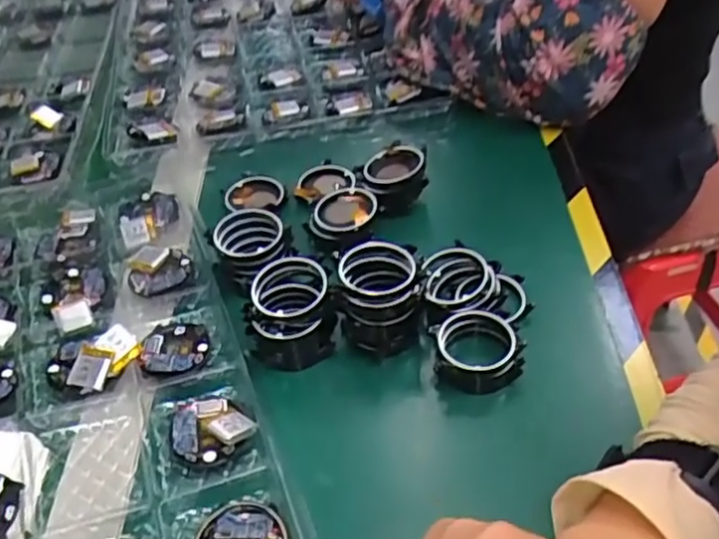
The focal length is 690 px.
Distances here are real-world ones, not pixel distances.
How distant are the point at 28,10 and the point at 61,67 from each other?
14.4 cm

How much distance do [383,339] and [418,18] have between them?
0.355 m

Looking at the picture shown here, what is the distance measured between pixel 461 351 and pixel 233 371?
142 mm

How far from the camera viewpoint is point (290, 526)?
337mm

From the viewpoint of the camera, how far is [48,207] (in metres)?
0.544

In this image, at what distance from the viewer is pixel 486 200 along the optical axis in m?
0.622

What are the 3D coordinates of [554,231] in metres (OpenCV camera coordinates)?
(0.193, -0.038, 0.671)

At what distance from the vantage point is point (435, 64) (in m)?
0.608

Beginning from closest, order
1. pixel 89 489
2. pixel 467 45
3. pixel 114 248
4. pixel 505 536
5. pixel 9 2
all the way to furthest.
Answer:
pixel 505 536 < pixel 89 489 < pixel 114 248 < pixel 467 45 < pixel 9 2

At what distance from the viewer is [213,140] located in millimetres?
590

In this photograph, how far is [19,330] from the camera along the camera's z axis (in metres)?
0.428

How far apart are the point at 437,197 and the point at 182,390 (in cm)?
30.5

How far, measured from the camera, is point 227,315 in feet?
1.447

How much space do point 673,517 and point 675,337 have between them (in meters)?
1.218

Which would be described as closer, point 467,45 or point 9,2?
point 467,45

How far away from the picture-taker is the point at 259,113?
61.8 cm

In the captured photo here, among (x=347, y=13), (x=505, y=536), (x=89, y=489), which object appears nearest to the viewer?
(x=505, y=536)

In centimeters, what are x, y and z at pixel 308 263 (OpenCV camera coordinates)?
(-3.1, -0.4, 42.4)

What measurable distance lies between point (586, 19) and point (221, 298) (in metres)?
0.343

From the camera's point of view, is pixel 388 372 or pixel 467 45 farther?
pixel 467 45

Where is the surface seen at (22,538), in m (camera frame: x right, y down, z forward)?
(-0.155, 0.124, 0.324)

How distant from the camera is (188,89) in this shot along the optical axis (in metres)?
0.652

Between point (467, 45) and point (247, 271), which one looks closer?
point (247, 271)
